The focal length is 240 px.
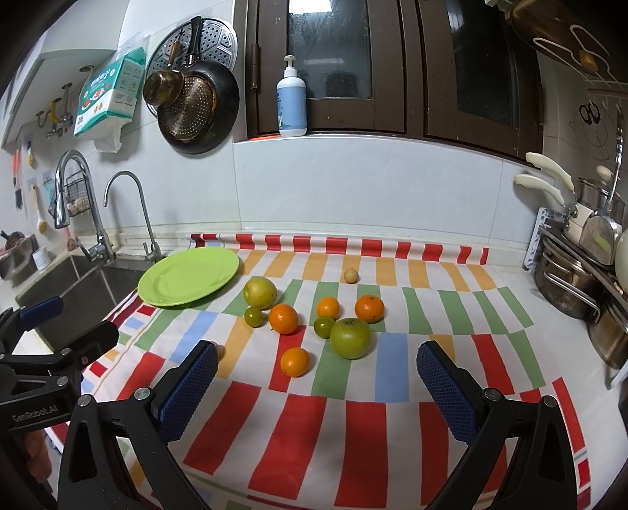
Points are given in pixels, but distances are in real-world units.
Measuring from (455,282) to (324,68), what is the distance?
547mm

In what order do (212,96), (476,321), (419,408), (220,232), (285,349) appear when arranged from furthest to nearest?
(220,232) > (212,96) > (476,321) > (285,349) > (419,408)

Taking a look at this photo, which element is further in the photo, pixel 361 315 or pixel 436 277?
pixel 436 277

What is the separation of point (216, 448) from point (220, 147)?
551 millimetres

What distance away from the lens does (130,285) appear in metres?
0.464

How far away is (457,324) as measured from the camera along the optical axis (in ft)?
1.055

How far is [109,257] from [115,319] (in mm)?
418

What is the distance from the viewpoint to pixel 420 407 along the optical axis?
8.40 inches

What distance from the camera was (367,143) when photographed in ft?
1.391

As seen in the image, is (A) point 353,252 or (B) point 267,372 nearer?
(B) point 267,372

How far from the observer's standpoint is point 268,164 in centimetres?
47.5

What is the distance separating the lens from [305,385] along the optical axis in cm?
25.0

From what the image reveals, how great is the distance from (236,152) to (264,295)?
0.336m

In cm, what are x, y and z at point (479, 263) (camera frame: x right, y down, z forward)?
(37.8, -1.6, 47.7)

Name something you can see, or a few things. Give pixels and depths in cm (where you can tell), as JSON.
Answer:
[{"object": "pump bottle", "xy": [291, 104], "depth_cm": 40.7}, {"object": "yellow pear", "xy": [260, 292], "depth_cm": 34.6}, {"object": "bare green plate", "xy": [188, 277], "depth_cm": 44.7}, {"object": "dish rack", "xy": [592, 269]}, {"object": "green apple", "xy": [350, 338], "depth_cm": 26.3}]

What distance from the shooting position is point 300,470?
0.162 metres

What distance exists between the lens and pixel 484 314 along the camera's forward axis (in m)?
0.334

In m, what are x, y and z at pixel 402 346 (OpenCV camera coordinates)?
(0.112, 0.101, 0.295)
